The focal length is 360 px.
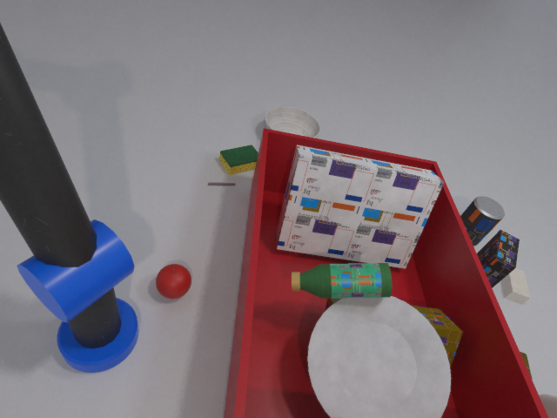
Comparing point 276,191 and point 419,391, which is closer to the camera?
point 419,391

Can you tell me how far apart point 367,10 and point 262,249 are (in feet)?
6.362

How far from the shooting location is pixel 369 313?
582 millimetres

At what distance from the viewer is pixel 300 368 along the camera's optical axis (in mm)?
610

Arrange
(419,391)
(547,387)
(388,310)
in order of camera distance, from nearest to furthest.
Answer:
(419,391)
(388,310)
(547,387)

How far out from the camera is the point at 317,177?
0.679 metres

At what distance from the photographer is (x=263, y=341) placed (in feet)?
2.063

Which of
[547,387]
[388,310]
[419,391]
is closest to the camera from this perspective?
[419,391]

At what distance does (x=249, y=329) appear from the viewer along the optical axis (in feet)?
1.516

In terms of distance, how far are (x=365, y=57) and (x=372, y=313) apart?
4.444 ft

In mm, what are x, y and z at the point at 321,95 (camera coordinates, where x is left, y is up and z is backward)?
(-153, 404, -1294)

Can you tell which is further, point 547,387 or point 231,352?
point 547,387

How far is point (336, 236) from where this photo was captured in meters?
0.741

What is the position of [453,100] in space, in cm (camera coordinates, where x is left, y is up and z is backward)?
(-72.3, 44.7, -150.0)

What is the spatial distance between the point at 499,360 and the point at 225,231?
1.754 ft

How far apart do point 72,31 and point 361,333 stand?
4.372 feet

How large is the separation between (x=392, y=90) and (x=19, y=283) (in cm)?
136.0

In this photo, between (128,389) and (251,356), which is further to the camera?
(251,356)

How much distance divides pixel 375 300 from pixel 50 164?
0.484 m

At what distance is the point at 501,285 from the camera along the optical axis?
2.759 ft

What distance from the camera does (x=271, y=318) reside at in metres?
0.662

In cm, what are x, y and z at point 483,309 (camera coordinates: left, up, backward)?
(-33.4, -16.4, -59.2)

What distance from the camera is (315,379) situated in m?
0.528
